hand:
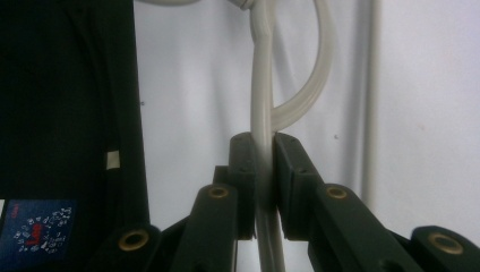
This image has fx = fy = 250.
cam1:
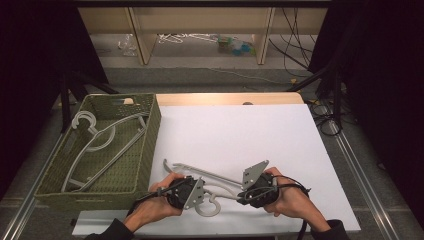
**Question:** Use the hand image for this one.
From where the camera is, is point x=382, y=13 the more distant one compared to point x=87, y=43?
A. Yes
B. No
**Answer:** B

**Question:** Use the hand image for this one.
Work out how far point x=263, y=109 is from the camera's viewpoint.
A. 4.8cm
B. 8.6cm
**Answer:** B

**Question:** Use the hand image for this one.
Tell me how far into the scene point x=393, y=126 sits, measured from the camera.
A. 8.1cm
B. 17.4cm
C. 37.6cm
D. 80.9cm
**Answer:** B

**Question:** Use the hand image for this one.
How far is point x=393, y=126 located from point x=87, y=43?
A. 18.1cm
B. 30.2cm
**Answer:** B

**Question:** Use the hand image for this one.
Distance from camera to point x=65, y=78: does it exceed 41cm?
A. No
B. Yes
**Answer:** A

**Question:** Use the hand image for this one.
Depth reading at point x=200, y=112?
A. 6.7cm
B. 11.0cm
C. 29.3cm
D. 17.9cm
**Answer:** D

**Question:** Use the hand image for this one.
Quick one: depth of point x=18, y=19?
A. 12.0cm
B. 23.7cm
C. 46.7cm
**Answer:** B

